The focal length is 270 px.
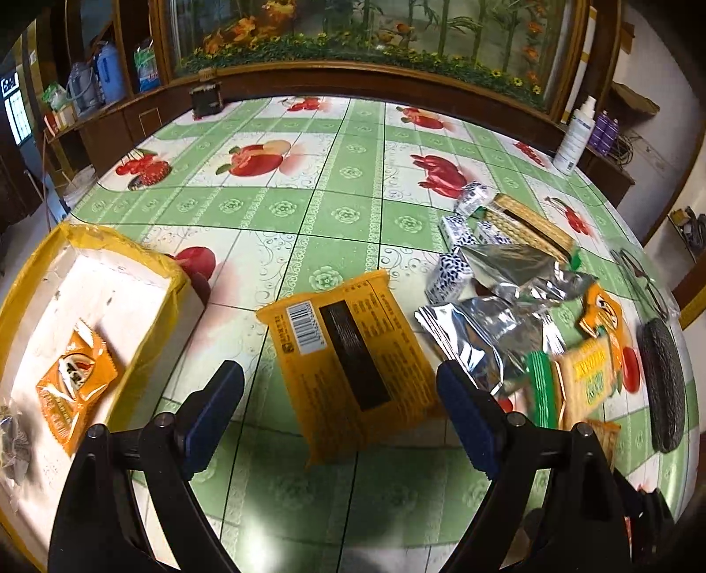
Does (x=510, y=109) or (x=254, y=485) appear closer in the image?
(x=254, y=485)

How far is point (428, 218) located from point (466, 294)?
7.9cm

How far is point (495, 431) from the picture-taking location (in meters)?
0.06

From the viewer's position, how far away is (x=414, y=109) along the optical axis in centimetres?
38.4

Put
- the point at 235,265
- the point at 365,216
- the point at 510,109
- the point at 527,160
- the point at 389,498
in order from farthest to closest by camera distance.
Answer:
the point at 510,109 → the point at 527,160 → the point at 365,216 → the point at 235,265 → the point at 389,498

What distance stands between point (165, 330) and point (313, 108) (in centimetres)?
40.3

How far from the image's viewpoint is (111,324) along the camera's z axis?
5.65 inches

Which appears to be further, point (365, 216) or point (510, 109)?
point (510, 109)

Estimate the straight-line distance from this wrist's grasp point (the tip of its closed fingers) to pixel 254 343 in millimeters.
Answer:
52

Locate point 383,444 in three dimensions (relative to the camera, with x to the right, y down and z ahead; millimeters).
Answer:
(22, 78, 120)

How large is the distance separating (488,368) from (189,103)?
4.609ft

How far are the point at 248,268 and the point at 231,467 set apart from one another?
0.416 ft

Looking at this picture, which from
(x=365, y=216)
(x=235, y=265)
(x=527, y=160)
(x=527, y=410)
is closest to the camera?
(x=527, y=410)

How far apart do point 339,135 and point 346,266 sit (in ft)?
0.71

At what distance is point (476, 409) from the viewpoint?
0.07 meters

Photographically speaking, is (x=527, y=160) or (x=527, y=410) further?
(x=527, y=160)

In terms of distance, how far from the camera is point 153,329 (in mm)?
110

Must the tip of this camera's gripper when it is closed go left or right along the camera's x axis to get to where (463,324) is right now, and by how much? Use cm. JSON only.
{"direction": "right", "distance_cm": 6.7}

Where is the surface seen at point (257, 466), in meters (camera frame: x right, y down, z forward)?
(-0.041, 0.088, 0.110)

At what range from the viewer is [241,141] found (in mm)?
295

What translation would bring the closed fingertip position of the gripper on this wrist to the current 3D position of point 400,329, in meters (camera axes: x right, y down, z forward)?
(0.032, -0.014, 0.006)

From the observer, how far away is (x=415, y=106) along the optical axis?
15.37 inches

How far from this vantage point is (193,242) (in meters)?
0.19

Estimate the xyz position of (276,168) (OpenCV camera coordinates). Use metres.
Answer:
(-0.064, -0.124, 0.254)

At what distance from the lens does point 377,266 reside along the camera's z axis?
0.18 m

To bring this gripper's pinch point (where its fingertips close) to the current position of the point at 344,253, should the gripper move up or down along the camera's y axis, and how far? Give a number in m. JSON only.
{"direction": "up", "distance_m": 0.060}

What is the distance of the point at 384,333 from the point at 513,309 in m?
0.08
